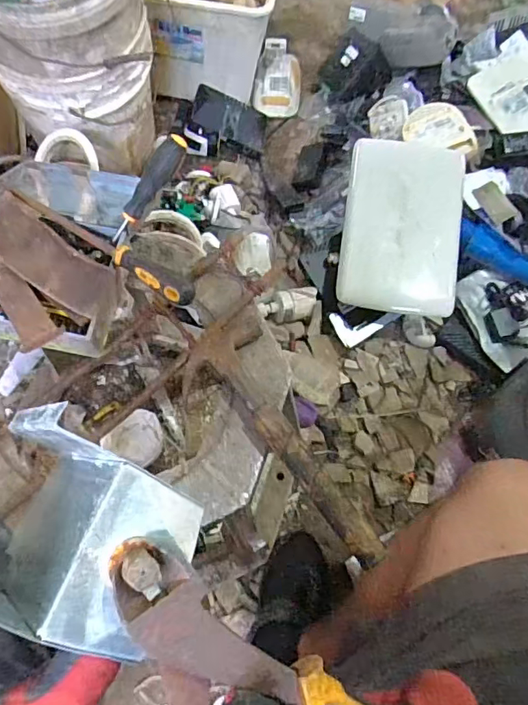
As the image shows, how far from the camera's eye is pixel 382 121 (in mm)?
1129

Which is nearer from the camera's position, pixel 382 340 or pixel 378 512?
pixel 378 512

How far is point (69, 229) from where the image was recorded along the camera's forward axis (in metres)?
0.617

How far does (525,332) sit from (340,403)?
1.225 ft

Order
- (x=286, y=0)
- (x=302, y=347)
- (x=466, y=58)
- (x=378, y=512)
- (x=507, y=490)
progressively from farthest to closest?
(x=286, y=0)
(x=466, y=58)
(x=302, y=347)
(x=378, y=512)
(x=507, y=490)

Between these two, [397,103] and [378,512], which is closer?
[378,512]

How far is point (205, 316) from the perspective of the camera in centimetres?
64.6

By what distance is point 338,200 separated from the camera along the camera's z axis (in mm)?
1123

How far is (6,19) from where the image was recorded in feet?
2.406

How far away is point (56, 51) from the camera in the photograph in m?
0.802

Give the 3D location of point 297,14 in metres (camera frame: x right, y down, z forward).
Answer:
(0.093, -0.954, 1.473)

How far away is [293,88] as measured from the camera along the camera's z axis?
1.286 metres

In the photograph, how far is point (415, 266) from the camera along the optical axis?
3.176 ft

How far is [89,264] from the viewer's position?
58.0 cm

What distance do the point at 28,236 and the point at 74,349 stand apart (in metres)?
0.147

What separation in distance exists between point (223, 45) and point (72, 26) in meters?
0.459

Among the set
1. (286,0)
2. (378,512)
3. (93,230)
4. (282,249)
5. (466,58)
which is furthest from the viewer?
(286,0)

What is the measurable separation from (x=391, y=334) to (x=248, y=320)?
0.481 meters

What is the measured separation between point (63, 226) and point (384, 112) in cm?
81.0

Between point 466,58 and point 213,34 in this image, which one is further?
point 466,58

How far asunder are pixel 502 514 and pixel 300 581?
0.429 m

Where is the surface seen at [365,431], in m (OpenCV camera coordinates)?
(0.189, 0.146, 0.961)

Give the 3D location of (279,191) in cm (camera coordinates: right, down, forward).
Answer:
(3.5, -37.0, 119.2)
